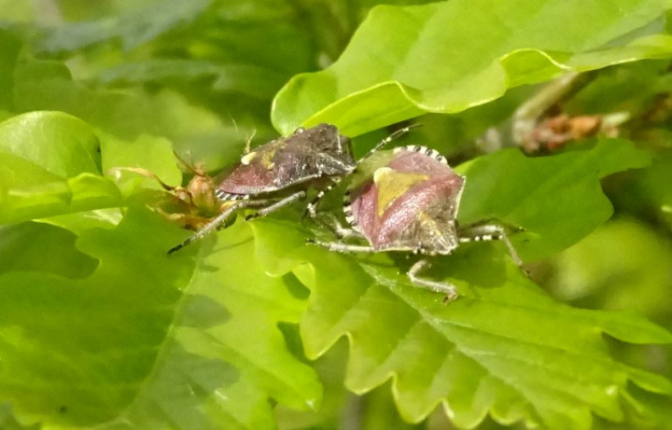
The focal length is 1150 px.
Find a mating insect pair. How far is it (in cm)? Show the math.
Location: (371, 208)
Endpoints: (233, 169), (505, 230)
Span in the image = √((505 - 233)² + (230 - 169)²) = 279 px
Physical span ≈ 1.8 cm
Depth = focal length · physical span / span in the image = 1150 · 1.8 / 279 = 7.4 cm
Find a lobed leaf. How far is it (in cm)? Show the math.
Location: (547, 193)
Endpoints: (459, 214), (650, 161)
Span in the image = √((650 - 459)² + (214 - 161)²) = 198 px
Physical span ≈ 1.3 cm
Depth = focal length · physical span / span in the image = 1150 · 1.3 / 198 = 7.6 cm
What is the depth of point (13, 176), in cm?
6.1
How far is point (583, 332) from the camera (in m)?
0.065
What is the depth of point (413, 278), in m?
0.069
